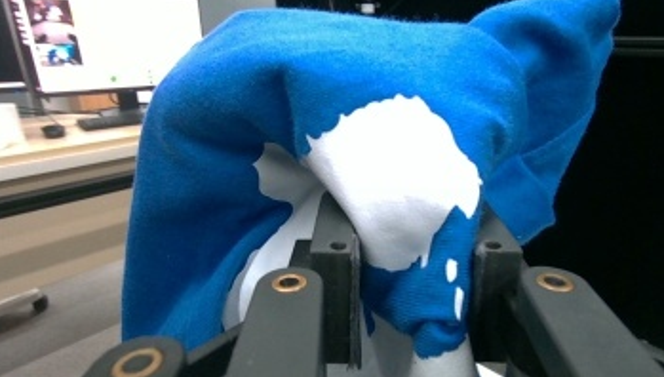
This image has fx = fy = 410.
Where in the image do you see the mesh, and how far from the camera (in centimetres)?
not found
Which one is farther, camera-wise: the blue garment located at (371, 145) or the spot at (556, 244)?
the spot at (556, 244)
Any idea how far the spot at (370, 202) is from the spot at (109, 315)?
190 centimeters
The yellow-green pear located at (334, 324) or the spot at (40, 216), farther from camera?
no yellow-green pear in view
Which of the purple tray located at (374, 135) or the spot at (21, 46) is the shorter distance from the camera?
not in frame
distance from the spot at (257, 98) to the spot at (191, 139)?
2 centimeters
